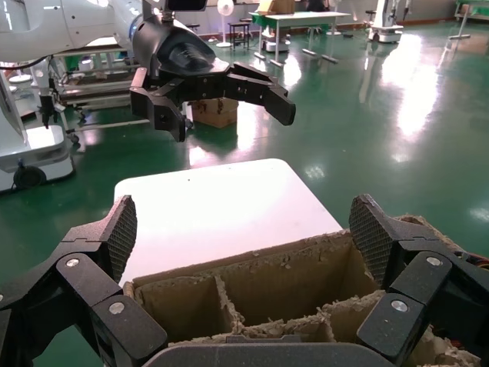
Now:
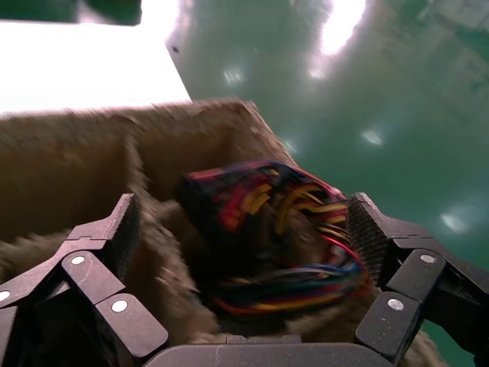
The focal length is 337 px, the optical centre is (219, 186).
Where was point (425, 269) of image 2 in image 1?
on the gripper
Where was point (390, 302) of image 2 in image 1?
on the gripper
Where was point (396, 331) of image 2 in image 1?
on the gripper
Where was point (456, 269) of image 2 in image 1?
on the gripper
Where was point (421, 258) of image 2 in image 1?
on the gripper
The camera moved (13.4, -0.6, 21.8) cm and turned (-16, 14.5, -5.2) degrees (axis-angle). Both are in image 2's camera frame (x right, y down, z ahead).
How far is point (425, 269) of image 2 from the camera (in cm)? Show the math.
In image 1: it moves with the camera, so can't triangulate
Depth ≈ 9.5 cm
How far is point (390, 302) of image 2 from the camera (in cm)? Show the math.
In image 1: it moves with the camera, so can't triangulate
Depth ≈ 8.2 cm
